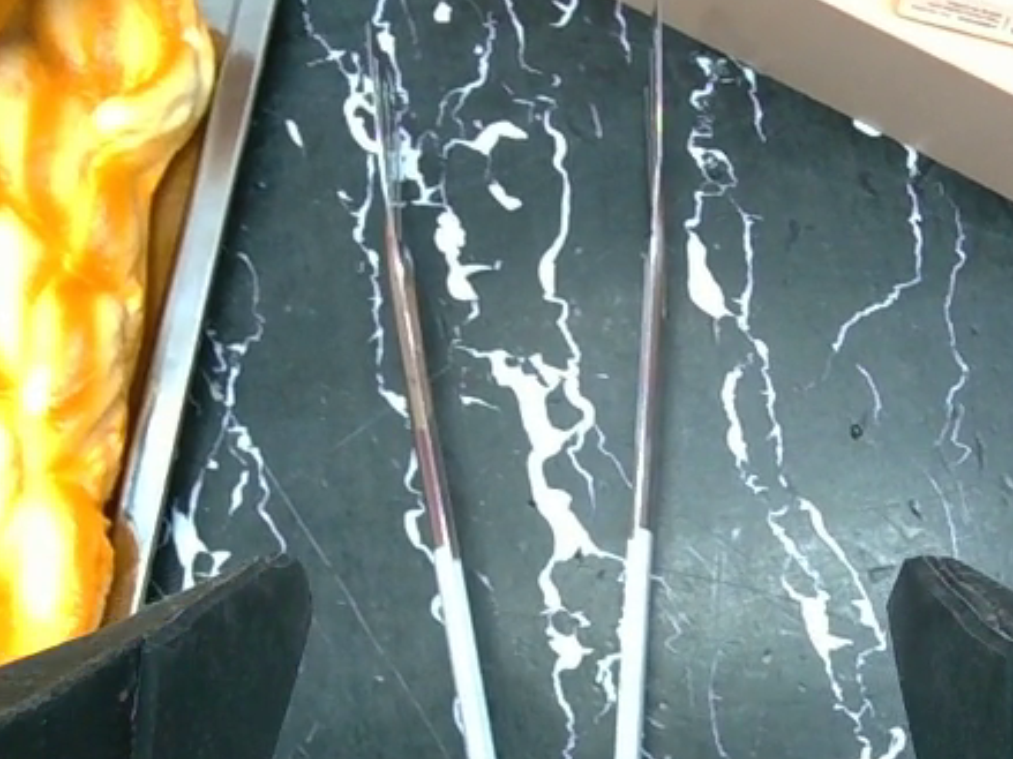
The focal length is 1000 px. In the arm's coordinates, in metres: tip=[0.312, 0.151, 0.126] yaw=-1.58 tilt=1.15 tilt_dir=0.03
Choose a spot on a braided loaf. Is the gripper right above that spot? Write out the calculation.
Braided loaf: at (21, 361)
Spot straight below the gripper: (646, 643)
Offset right in the image ≈ -0.159 m
Offset up in the image ≈ 0.071 m
Image right, in the arm's axes = (cos(yaw), sin(yaw)) = (cos(-1.58), sin(-1.58)) = (-0.009, -1.000)
Image up, in the arm's axes = (-sin(yaw), cos(yaw)) = (1.000, -0.009)
Move = offset right · image right + offset up · image up = -0.159 · (-0.009, -1.000) + 0.071 · (1.000, -0.009) = (0.072, 0.158) m
Goal = tip + move = (0.312, 0.151) + (0.072, 0.158) = (0.384, 0.309) m
Distance to move = √(0.072² + 0.158²) = 0.174 m
Lined up (within 0.02 m)? 0.174 ≥ 0.02, so no
